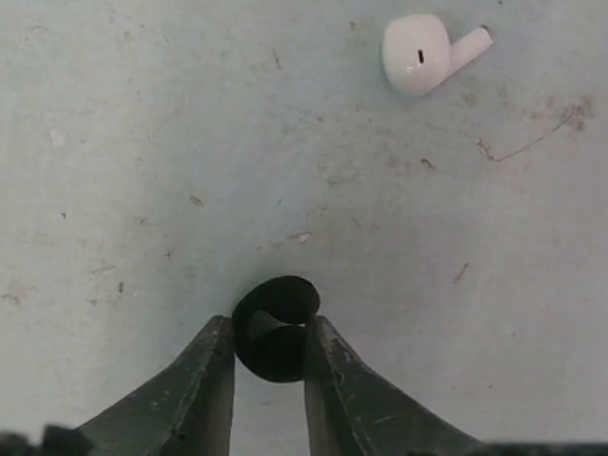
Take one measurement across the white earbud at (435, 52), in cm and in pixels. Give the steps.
True size ~ 1.5 cm
Edge pixels: (411, 17), (451, 74)
Apparent size = sqrt((451 - 411)**2 + (74 - 17)**2) = 70 px
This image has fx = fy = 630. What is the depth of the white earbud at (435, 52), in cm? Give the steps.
Distance from the camera = focal length * true size / apparent size = 630 * 1.5 / 70 = 13.5 cm
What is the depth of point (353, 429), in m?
0.08
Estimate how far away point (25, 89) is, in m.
0.12
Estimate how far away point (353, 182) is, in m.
0.16
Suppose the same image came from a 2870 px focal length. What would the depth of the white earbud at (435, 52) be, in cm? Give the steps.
Distance from the camera = focal length * true size / apparent size = 2870 * 1.5 / 70 = 61.5 cm
